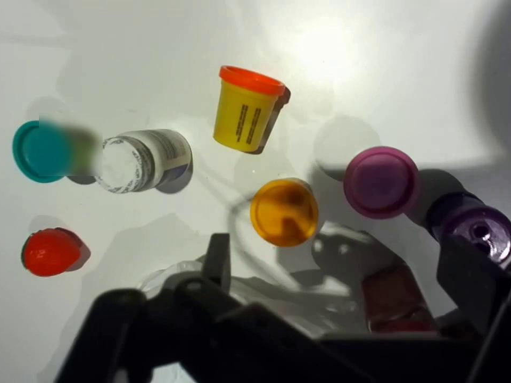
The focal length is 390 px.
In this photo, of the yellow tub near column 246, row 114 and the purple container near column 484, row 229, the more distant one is the yellow tub.
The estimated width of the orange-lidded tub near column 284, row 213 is 2.0 inches.
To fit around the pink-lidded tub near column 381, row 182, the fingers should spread 2.1 inches.
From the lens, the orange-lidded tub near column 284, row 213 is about 11.4 inches away.
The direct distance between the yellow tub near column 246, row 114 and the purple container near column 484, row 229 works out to 7.1 inches.
